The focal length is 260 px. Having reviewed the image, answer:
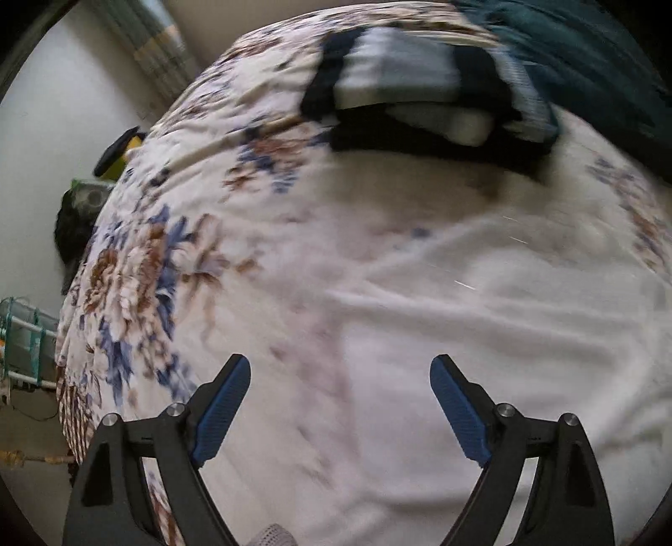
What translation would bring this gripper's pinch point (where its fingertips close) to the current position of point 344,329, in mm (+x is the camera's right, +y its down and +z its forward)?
(6, 0, 75)

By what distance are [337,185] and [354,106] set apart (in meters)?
0.086

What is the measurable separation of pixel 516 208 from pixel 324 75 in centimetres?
24.2

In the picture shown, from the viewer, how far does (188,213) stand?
0.957 ft

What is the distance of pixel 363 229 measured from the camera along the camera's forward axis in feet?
0.763

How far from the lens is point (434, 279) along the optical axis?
0.204m

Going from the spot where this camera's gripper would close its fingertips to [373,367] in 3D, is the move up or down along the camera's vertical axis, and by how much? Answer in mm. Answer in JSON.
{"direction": "down", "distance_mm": 28}

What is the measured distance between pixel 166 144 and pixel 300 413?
585 millimetres

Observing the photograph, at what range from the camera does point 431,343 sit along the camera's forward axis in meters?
0.186

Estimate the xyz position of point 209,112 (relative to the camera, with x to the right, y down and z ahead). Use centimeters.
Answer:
(-26.6, -36.0, 39.6)

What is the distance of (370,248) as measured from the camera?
22.5 centimetres

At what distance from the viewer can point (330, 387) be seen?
191mm

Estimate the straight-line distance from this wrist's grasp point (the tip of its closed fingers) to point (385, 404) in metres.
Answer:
0.079

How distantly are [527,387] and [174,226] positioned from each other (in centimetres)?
43.2

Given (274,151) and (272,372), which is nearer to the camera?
(272,372)

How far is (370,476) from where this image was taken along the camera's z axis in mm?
159

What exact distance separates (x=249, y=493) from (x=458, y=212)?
12.75 inches

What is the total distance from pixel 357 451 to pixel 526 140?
31.3 centimetres

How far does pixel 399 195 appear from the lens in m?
0.238

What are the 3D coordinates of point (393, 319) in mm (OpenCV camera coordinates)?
(44, 27, 201)

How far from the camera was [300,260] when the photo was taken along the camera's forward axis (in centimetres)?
23.4

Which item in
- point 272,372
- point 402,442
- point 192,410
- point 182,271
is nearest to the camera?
point 192,410

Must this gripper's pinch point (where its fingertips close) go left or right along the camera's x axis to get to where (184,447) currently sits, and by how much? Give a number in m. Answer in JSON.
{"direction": "left", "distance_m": 0.044}

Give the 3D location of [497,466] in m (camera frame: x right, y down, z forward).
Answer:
(0.043, 0.048, 0.046)

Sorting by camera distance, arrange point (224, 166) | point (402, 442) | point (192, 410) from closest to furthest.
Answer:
point (192, 410) → point (402, 442) → point (224, 166)

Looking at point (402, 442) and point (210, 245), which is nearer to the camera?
point (402, 442)
